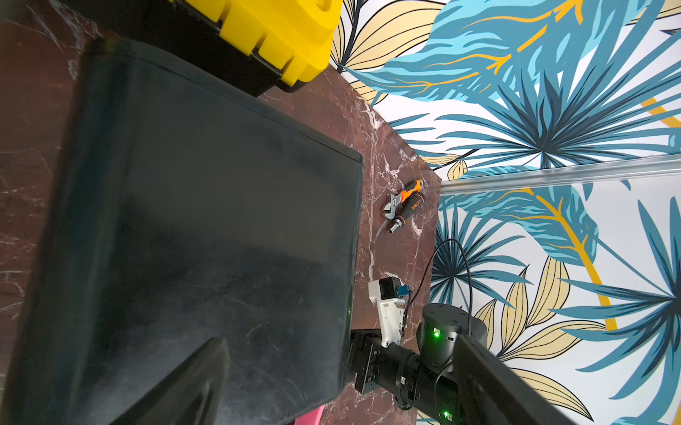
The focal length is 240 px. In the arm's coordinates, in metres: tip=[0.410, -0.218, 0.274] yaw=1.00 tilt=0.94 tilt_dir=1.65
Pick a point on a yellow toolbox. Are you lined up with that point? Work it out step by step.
Yellow toolbox: pixel (282, 31)
Going straight down, the gripper lands at: (253, 305)
Offset right in the image ≈ 0.035 m
Offset up in the image ≈ 0.190 m
Image right, in the arm's axes = (cos(yaw), sin(yaw)) = (cos(1.00), sin(1.00)) = (0.540, 0.841)
Image up, in the arm's axes = (-sin(yaw), cos(yaw)) = (-0.841, 0.540)
Move = offset right × image right + offset up × image up = 0.035 × (0.540, 0.841) + 0.190 × (-0.841, 0.540) = (-0.141, 0.132) m
Target = tip + move = (0.410, -0.218) + (-0.141, 0.132) = (0.269, -0.086) m
Length of the move = √((-0.141)² + 0.132²) = 0.193 m
Lined up (within 0.02 m)? 0.193 ≥ 0.02, so no
